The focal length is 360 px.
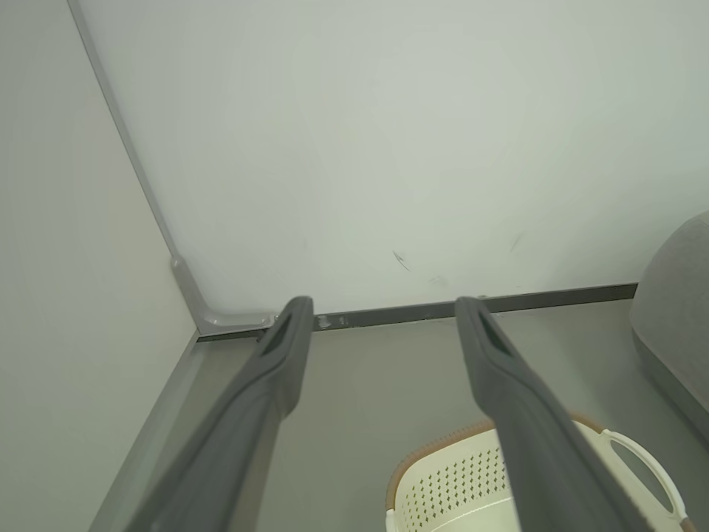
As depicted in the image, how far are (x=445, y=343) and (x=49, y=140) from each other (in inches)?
31.70

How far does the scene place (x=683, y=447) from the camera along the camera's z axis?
0.527 metres

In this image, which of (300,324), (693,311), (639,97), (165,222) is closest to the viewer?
(300,324)

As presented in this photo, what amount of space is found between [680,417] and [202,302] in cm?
100.6

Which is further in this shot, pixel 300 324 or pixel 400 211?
pixel 400 211

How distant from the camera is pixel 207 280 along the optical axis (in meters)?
0.901

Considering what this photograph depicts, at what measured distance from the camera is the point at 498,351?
3.07 inches

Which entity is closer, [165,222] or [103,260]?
[103,260]

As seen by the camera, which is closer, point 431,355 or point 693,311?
point 693,311

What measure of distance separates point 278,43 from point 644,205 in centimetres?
83.1

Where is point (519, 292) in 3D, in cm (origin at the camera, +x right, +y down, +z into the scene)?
(41.7, 6.7, 87.7)

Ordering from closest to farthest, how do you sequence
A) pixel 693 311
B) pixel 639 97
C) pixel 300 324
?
pixel 300 324 < pixel 693 311 < pixel 639 97

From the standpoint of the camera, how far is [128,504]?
2.024 feet

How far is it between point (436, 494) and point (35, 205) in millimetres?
686

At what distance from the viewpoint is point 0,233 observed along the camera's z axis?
482 mm

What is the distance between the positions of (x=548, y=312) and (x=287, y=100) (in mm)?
756

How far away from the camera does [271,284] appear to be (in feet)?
2.958

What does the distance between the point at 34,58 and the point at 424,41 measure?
605 millimetres

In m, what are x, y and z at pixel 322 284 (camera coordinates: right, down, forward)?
(-0.074, 0.046, 0.896)

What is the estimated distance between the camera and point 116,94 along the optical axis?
0.698 metres

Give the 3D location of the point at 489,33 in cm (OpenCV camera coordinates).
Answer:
(23.6, -40.8, 59.7)

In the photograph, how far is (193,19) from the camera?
0.627 metres

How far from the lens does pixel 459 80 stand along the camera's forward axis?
641 millimetres
